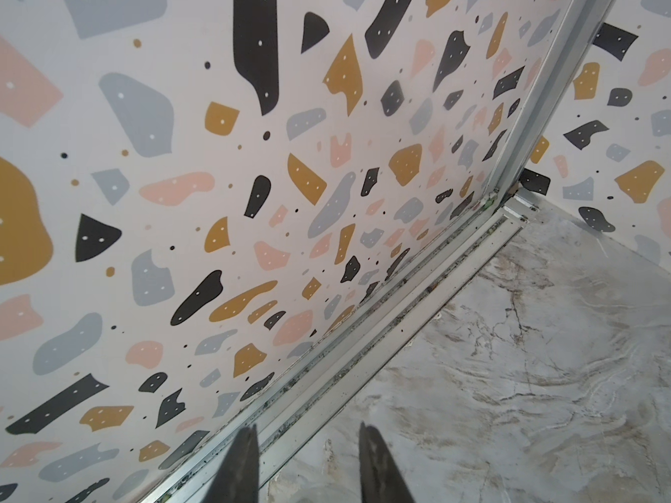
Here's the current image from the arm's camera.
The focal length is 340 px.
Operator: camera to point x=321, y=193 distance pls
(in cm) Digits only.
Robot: 28.0
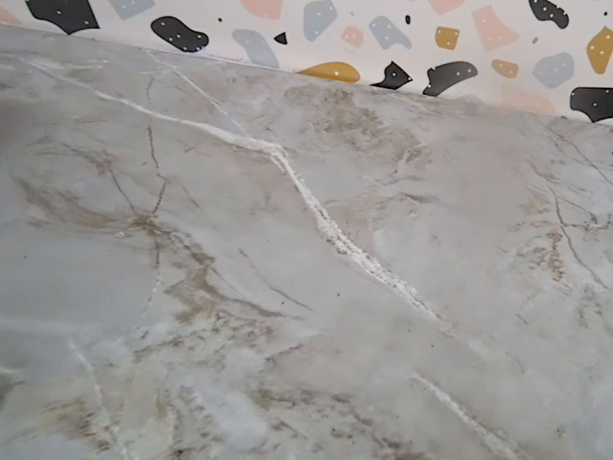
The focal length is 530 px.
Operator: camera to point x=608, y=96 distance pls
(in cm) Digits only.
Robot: 45.2
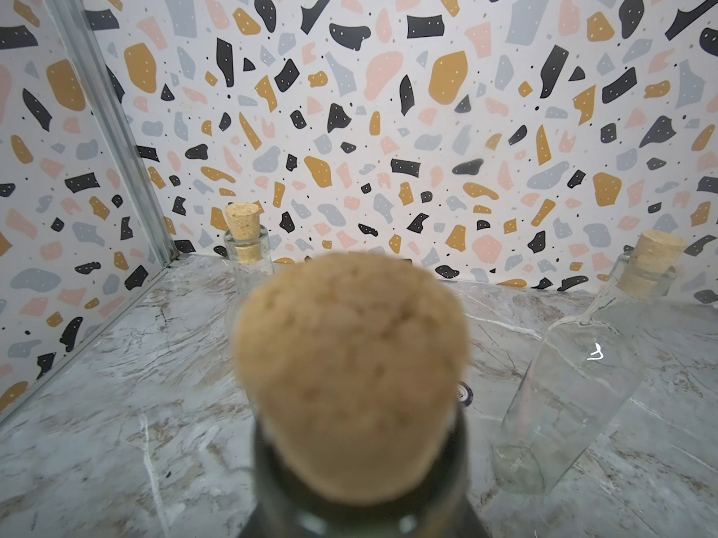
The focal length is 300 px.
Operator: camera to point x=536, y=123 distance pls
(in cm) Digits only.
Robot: 47.8
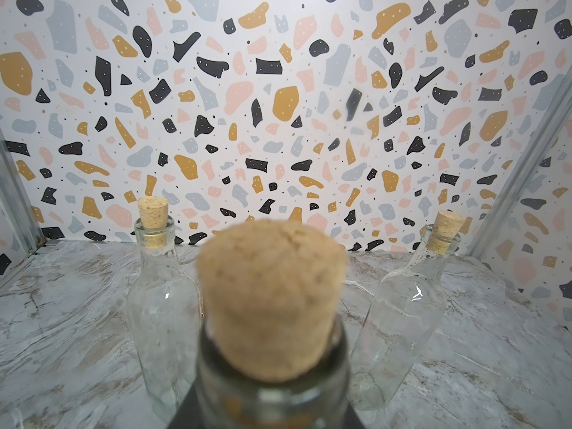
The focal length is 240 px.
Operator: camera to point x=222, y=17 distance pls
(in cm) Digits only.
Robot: 43.7
